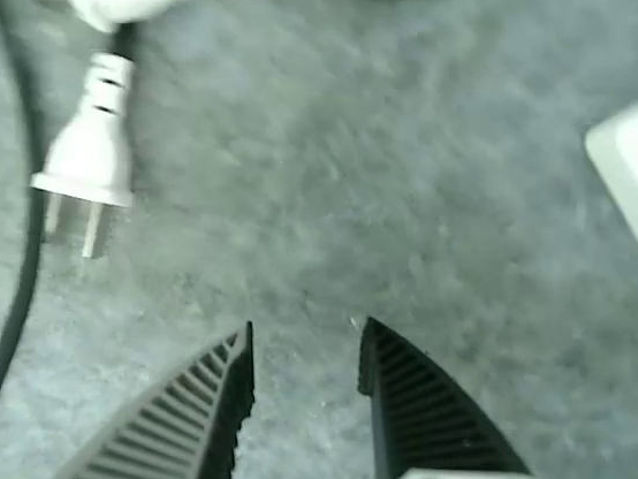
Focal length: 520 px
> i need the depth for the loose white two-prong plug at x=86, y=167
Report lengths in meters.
0.134 m.
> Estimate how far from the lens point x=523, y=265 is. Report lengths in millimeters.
Approximately 131 mm.
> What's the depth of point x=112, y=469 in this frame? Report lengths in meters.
Approximately 0.079 m.
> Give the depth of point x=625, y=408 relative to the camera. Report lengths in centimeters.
Depth: 13.0 cm.
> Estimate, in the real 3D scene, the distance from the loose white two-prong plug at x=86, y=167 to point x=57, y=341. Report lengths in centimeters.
Looks like 5.4 cm.
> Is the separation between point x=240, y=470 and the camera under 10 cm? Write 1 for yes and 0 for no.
0
